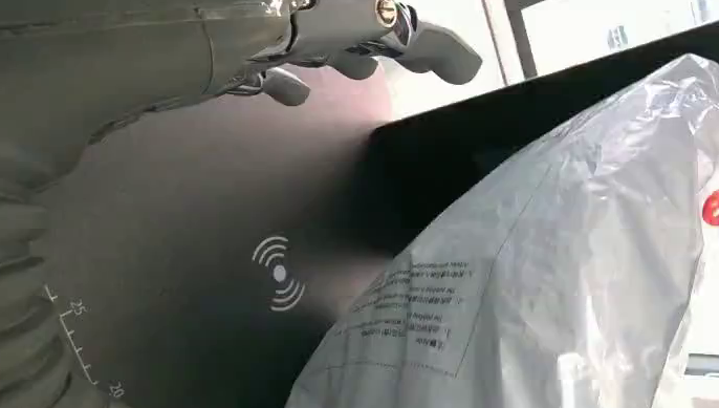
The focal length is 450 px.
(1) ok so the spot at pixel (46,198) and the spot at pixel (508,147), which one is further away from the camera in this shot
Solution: the spot at pixel (508,147)
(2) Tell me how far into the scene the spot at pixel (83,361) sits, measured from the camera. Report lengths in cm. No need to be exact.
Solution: roughly 22 centimeters
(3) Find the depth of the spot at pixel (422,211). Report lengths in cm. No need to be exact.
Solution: roughly 43 centimeters
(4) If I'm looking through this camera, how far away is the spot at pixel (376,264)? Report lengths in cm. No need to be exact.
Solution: roughly 41 centimeters
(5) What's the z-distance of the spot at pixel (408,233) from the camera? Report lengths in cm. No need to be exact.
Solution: roughly 45 centimeters
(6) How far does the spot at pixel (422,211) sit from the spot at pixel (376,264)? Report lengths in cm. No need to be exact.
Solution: roughly 7 centimeters
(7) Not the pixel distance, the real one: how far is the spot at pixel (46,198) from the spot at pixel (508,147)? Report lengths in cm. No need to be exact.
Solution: roughly 31 centimeters
